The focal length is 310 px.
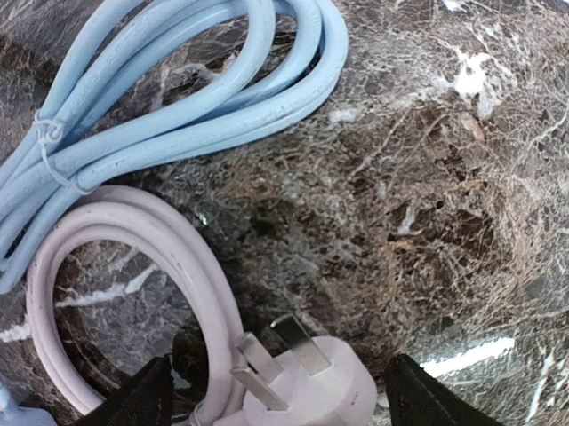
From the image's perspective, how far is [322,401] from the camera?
0.064 m

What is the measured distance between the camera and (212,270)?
3.42 inches

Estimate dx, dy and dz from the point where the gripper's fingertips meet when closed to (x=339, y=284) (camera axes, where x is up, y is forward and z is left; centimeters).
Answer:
(3.1, 0.3, -1.8)

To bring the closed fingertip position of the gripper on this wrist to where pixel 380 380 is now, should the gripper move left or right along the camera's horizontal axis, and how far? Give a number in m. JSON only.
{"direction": "right", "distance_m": 0.030}

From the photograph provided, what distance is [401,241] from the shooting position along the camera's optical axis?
94 mm

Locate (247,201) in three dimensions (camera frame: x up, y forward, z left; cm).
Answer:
(0.4, 9.7, 0.9)

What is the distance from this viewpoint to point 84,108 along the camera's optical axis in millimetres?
74

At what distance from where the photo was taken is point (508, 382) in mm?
91

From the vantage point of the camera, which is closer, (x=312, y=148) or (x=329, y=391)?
(x=329, y=391)

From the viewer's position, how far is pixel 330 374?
2.70 inches

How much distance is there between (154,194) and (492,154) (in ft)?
0.401

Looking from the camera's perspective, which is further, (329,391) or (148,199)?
(148,199)

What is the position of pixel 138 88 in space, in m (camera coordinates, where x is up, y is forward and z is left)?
(0.047, 0.099, 0.052)

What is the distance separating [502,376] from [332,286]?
90mm

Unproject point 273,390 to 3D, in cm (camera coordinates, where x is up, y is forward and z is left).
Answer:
(-4.5, 6.8, 0.1)

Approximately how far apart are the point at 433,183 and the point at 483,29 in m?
0.073

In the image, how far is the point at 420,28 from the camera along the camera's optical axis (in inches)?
3.60

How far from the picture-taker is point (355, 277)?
95 millimetres

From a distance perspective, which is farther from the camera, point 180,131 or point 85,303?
point 85,303

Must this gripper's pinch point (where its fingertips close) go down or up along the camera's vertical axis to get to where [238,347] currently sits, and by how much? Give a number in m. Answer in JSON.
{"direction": "up", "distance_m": 0.017}

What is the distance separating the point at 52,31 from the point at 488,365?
0.810 feet

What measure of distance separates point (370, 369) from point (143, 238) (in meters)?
0.087

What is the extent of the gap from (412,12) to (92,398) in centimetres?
20.3

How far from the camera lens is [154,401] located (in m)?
0.064

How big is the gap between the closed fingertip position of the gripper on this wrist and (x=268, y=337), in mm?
14
